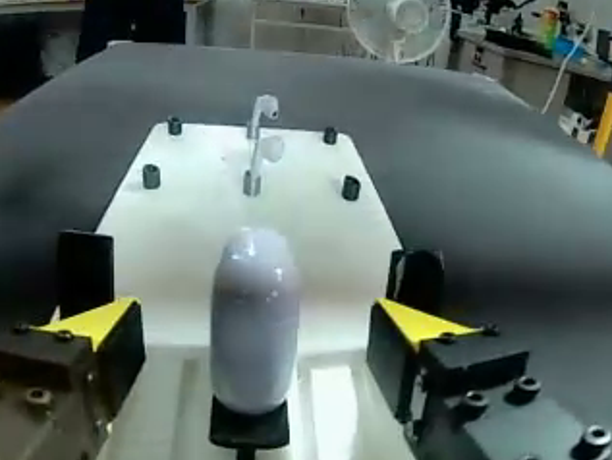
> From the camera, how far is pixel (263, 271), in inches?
3.8
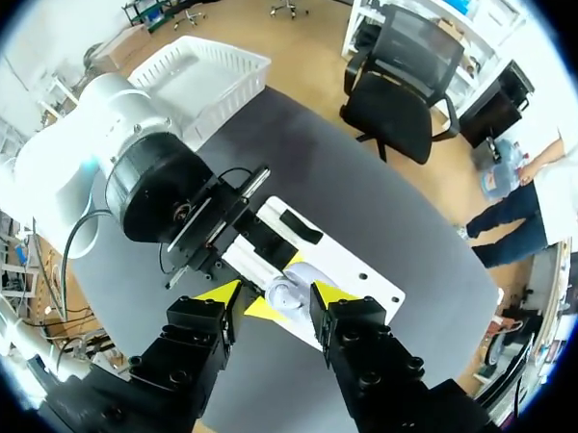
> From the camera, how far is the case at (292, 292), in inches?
5.3
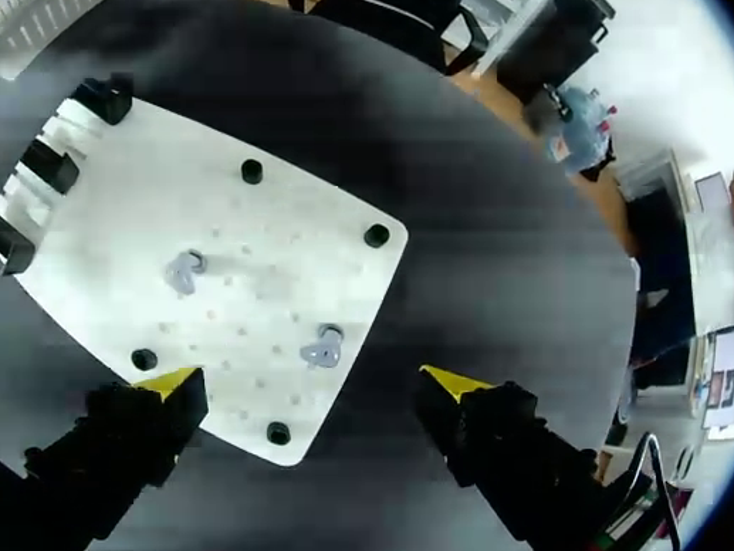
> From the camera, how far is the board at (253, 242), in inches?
6.1
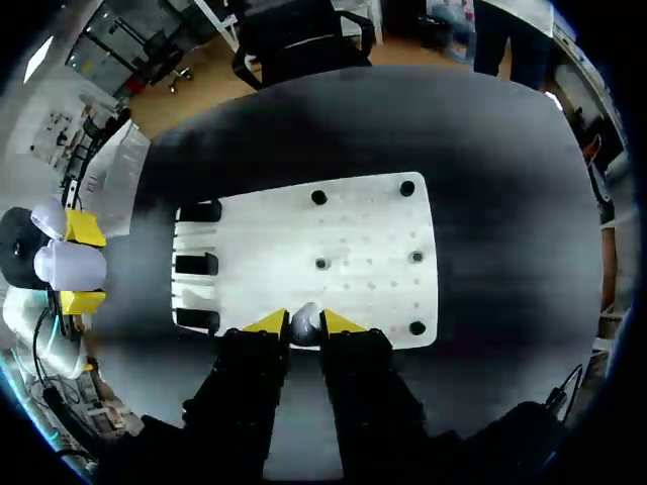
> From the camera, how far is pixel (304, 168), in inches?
8.5
